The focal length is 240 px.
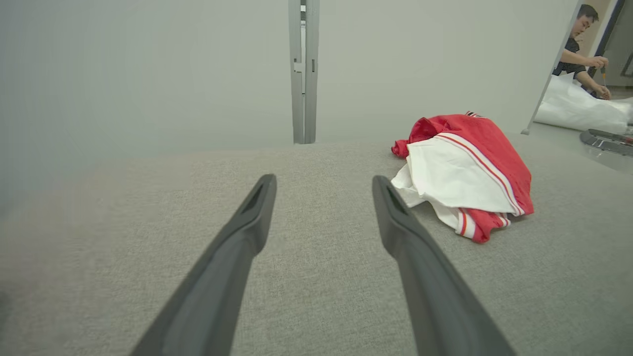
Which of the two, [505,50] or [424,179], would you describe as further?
[505,50]

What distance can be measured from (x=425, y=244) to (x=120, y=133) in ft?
2.752

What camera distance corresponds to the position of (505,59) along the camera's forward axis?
2.680 ft

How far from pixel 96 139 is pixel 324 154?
0.671 metres

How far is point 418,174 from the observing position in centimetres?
31.9

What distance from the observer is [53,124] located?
608 millimetres

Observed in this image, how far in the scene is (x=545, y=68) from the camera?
0.873m

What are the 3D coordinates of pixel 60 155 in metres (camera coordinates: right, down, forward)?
(-0.728, -0.047, 0.650)

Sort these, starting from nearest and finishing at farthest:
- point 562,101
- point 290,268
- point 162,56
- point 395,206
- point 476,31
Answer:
point 395,206
point 290,268
point 162,56
point 476,31
point 562,101

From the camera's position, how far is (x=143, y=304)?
197 mm

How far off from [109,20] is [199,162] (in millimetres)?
461

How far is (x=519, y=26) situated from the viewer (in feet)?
2.520

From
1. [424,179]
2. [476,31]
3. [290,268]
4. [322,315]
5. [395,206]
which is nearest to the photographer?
[395,206]

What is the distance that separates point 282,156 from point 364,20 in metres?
0.502

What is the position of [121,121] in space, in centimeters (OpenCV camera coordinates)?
(-53.5, -13.9, 64.7)

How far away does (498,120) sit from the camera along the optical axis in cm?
94.2

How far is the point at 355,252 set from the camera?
245 mm

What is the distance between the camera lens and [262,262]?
23.3cm

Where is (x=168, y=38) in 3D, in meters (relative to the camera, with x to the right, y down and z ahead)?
(-0.366, -0.330, 0.582)

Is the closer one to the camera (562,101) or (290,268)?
(290,268)

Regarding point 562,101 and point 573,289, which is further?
point 562,101

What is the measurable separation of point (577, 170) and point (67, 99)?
1148 mm

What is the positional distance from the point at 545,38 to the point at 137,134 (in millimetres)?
1381
